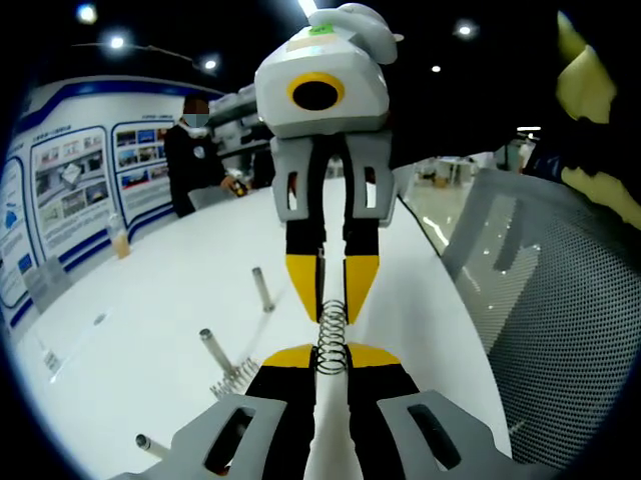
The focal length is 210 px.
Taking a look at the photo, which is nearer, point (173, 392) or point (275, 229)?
point (173, 392)

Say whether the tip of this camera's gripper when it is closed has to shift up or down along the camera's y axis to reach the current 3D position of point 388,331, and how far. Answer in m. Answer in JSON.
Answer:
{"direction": "down", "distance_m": 0.028}

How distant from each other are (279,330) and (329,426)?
12.1 cm

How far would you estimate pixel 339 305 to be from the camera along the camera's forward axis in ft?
0.459

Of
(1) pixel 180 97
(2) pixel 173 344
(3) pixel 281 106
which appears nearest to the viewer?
(3) pixel 281 106

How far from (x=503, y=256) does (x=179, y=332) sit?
435 mm

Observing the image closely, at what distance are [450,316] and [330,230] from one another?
0.338 meters

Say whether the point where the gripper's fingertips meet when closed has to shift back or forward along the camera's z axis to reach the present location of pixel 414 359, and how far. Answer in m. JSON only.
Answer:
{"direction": "forward", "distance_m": 0.041}

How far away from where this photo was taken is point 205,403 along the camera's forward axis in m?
0.125

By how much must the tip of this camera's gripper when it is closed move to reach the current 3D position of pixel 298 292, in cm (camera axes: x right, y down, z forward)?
(-2.0, -2.9, 1.7)

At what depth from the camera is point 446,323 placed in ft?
0.611

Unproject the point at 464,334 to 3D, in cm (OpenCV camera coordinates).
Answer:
(14.0, 8.9, 16.6)

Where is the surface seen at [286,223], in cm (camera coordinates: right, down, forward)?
(-2.4, -1.4, 13.3)

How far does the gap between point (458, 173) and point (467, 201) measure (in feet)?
15.791

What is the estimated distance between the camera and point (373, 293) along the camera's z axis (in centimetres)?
25.7

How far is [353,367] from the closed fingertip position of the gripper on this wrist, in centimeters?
3.5

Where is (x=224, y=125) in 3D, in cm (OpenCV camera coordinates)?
(-149.4, -179.4, 254.5)

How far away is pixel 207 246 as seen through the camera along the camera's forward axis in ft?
1.632

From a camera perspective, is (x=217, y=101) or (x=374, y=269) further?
(x=217, y=101)

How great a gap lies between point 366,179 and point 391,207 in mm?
23

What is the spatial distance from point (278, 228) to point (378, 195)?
0.458 meters

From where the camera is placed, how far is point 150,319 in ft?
0.755

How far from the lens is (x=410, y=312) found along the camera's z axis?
0.214 meters

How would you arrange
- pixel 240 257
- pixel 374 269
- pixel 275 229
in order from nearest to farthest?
pixel 374 269 → pixel 240 257 → pixel 275 229

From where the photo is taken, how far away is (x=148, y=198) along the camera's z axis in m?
1.660

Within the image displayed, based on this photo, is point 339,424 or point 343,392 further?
point 343,392

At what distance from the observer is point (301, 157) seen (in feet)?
0.431
